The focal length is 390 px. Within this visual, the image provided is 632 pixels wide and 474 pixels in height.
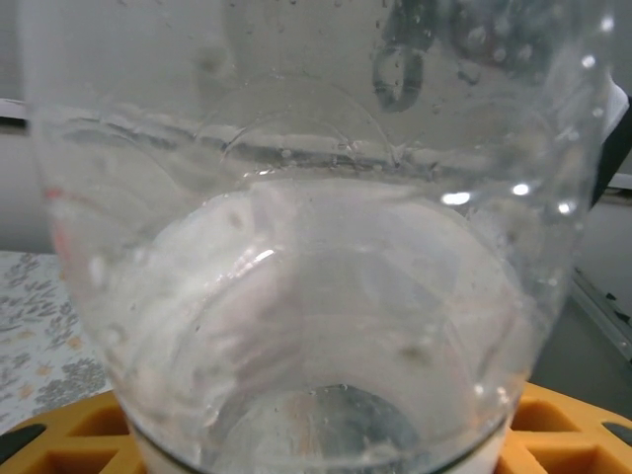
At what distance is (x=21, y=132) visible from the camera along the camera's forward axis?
0.629m

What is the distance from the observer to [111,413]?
7.0cm

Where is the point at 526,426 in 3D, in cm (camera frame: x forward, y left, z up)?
(7.0, -3.9, -3.5)

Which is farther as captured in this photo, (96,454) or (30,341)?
(30,341)

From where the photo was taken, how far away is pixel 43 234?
28.87 inches

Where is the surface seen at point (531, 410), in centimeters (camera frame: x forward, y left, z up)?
(6.9, -3.9, -3.1)

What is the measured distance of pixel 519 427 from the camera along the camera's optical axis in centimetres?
7.2

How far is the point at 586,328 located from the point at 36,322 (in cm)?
90.1

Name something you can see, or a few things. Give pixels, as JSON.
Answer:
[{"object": "clear bottle", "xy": [316, 248]}]

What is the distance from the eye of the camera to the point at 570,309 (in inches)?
29.44

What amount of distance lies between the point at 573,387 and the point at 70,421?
803 mm

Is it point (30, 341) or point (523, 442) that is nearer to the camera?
point (523, 442)

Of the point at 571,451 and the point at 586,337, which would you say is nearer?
the point at 571,451

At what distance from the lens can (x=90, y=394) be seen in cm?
44.8

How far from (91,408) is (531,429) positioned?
8.0cm

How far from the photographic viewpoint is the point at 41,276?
585mm

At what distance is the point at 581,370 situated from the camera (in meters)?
0.672

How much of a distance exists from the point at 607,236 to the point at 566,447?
1016mm
